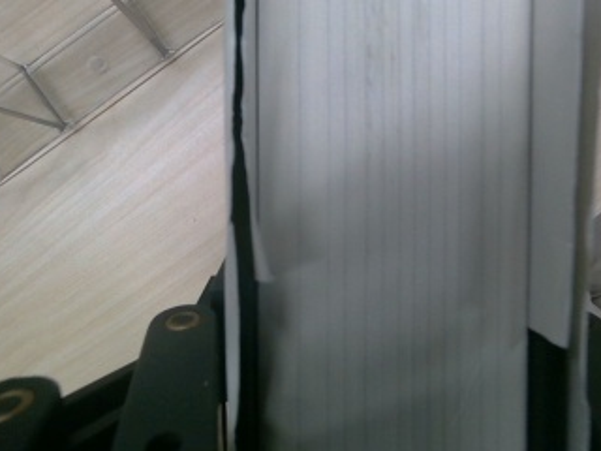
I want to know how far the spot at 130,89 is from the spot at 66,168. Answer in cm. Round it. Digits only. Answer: 7
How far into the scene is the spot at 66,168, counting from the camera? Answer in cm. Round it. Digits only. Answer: 27
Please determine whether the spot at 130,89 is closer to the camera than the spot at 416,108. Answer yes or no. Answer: No.
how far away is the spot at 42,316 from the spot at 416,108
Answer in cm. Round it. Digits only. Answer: 29
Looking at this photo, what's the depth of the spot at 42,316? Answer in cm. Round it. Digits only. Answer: 27
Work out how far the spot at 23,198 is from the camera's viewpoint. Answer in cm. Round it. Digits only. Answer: 27
